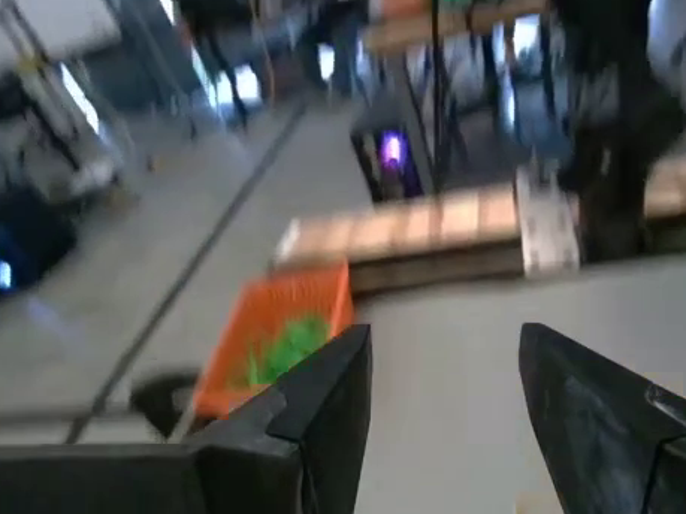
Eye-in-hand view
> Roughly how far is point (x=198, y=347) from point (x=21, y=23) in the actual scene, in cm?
281
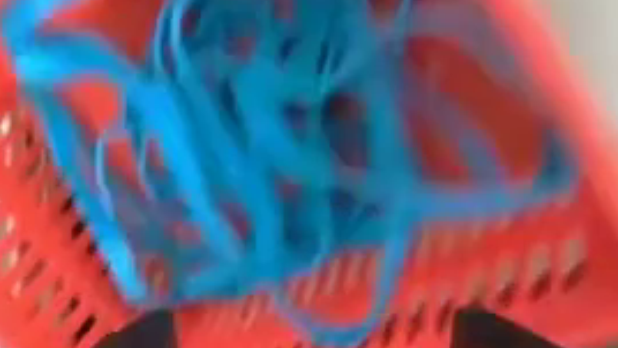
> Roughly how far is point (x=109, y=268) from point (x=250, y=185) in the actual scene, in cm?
6
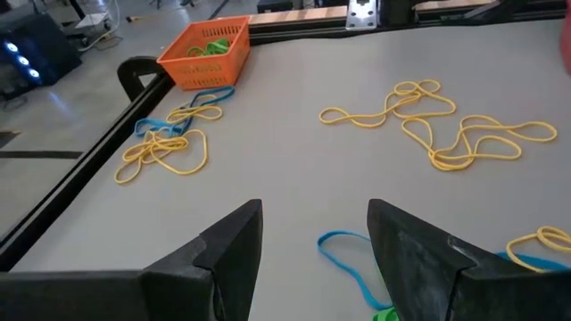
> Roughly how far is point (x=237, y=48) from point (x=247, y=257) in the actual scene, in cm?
42
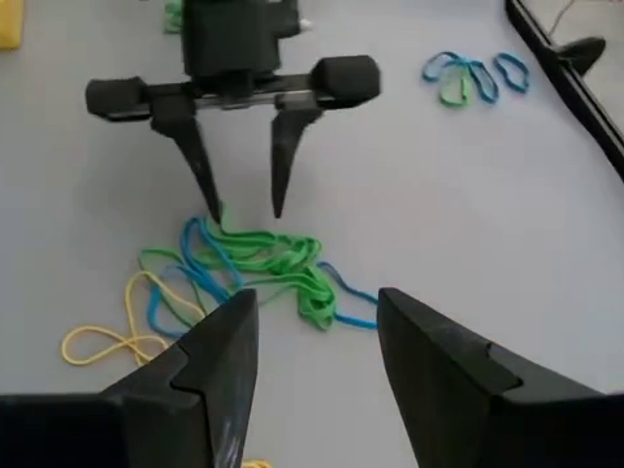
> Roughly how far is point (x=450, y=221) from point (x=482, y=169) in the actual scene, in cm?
8
